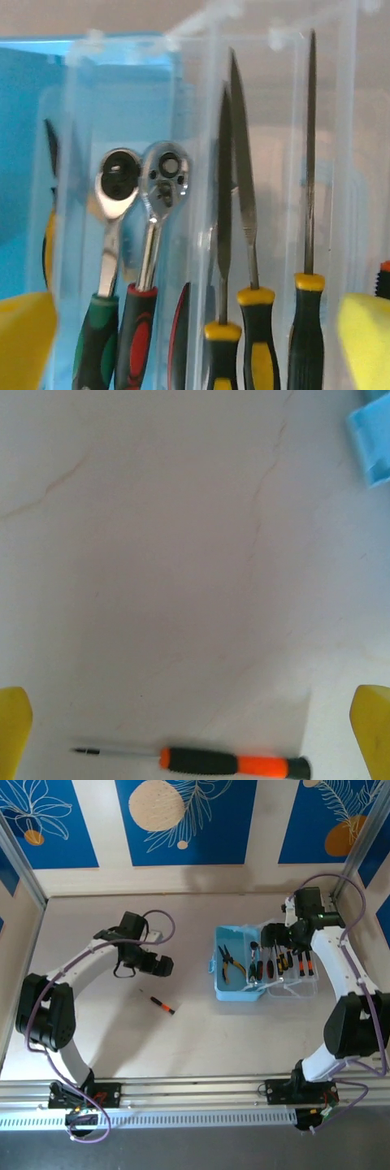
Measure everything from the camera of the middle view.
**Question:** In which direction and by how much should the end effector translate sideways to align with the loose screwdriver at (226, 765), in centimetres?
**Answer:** Right: 2.3 centimetres.

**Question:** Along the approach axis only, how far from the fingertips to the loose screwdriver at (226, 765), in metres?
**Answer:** 0.054 metres.

